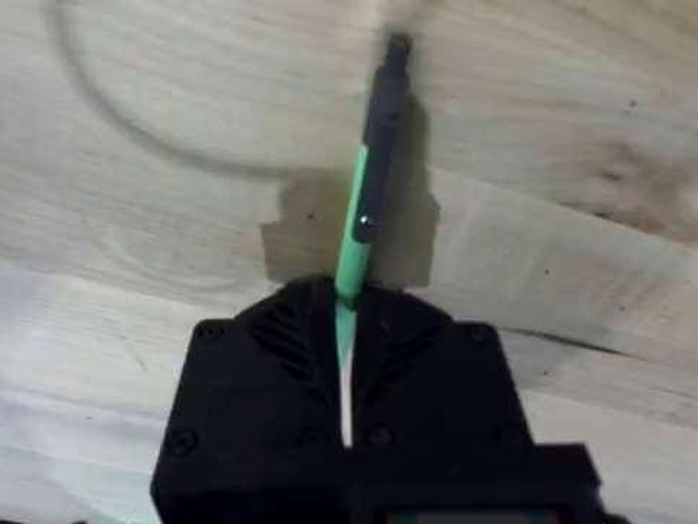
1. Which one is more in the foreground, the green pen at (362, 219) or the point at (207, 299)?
the green pen at (362, 219)
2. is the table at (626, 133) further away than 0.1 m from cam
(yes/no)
yes
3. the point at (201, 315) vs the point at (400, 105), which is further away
the point at (201, 315)
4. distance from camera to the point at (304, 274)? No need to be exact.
0.20 m
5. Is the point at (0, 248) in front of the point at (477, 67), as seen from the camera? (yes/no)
no
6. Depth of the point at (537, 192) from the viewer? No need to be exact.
0.18 m
